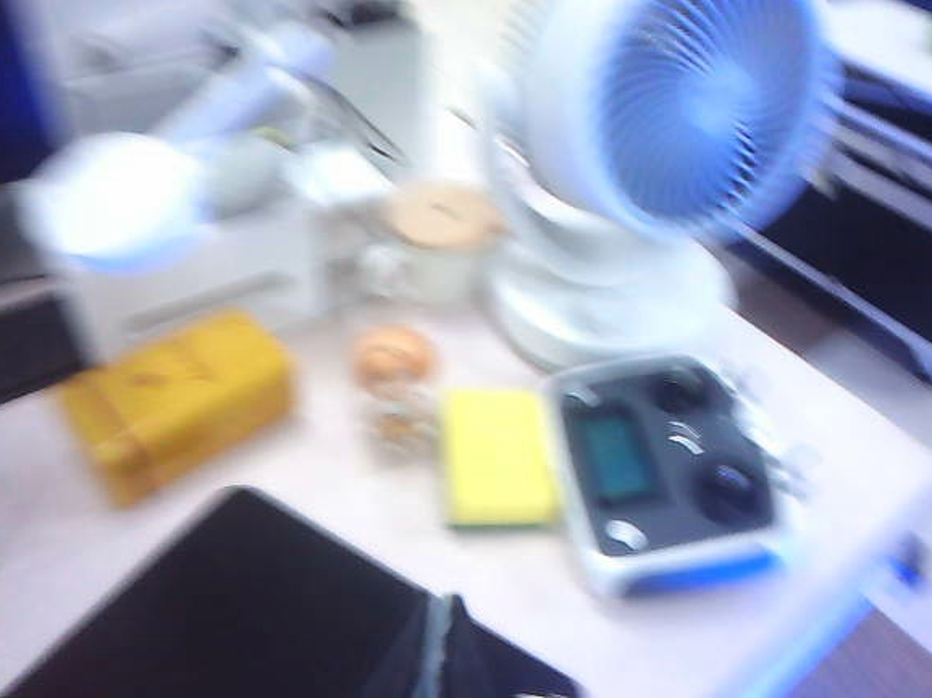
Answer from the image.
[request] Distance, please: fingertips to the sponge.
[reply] Roughly 406 mm.
